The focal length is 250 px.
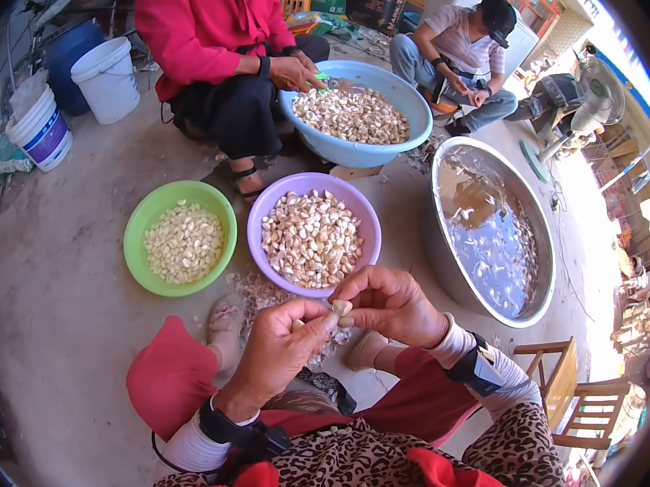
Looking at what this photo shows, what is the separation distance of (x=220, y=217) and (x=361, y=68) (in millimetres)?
742

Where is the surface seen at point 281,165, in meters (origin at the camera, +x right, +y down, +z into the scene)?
(-0.153, -0.279, 0.845)

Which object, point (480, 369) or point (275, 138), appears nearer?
point (480, 369)

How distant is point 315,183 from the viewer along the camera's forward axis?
2.471 ft

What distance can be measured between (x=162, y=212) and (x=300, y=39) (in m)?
0.713

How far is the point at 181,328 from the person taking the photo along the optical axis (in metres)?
0.385

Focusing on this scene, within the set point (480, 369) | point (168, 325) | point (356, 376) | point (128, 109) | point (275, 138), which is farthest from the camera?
point (128, 109)

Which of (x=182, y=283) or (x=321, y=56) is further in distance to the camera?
(x=321, y=56)

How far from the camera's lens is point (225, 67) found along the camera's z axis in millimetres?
359

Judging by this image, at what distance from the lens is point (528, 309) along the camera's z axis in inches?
26.19

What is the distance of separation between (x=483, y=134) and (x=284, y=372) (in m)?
1.654

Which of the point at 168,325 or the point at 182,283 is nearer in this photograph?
the point at 168,325

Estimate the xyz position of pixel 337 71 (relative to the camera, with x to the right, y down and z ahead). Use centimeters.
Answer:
(6.1, -64.9, 77.3)

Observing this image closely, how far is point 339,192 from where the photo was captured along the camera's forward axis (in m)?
0.758

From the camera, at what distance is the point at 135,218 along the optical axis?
1.841ft

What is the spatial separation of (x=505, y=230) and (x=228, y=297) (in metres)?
0.993

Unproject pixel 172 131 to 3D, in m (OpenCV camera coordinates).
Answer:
(-0.637, -0.482, 0.835)

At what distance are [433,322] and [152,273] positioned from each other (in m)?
0.684

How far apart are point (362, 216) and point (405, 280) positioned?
0.521 m

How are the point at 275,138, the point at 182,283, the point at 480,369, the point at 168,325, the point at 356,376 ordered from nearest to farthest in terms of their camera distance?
1. the point at 480,369
2. the point at 168,325
3. the point at 275,138
4. the point at 182,283
5. the point at 356,376

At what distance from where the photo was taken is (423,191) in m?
0.945

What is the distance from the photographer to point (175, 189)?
654mm

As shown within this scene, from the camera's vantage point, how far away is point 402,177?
3.131 feet
